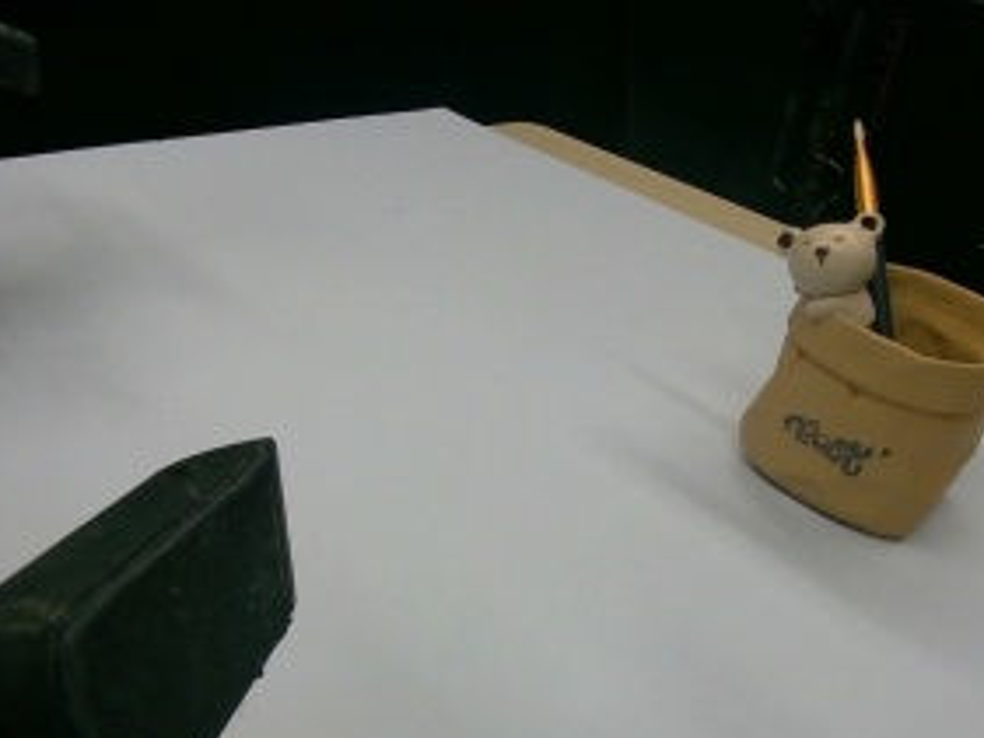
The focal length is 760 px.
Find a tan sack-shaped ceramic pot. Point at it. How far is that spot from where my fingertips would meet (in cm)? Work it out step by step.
Where the fingertips would meet: at (650, 463), depth ≈ 11.2 cm
Tan sack-shaped ceramic pot: at (866, 414), depth ≈ 25.4 cm
Forward = object depth − fingertip depth = 25.4 − 11.2 = 14.2 cm
Right of the fingertips ≈ 8.3 cm
Down from the fingertips ≈ -0.8 cm
Total distance = √(forward² + right² + down²) = √(14.2² + 8.3² + (-0.8)²) = 16.5 cm
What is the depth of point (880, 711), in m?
0.220
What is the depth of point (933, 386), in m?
0.238
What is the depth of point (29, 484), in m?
0.260
